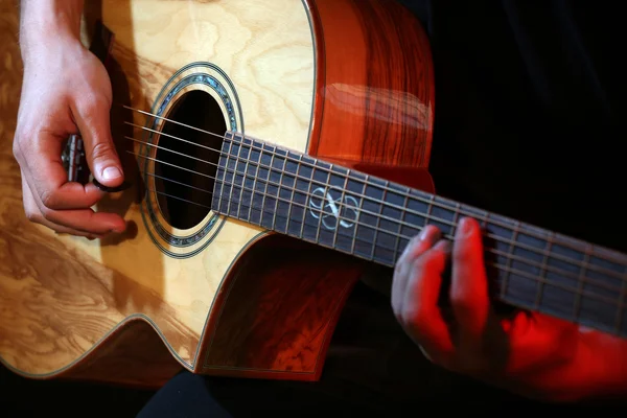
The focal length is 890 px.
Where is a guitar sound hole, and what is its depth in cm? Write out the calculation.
Position in the image: (203, 164)
Endpoints: (178, 228), (200, 91)
Apparent span = √((200 - 178)² + (228 - 91)²) = 139 px
Physical span ≈ 9.9 cm
Distance = focal length × physical span / apparent span = 890 × 9.9 / 139 = 63.4 cm
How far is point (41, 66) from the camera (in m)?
0.653
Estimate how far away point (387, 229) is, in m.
0.490
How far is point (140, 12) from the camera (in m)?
0.660
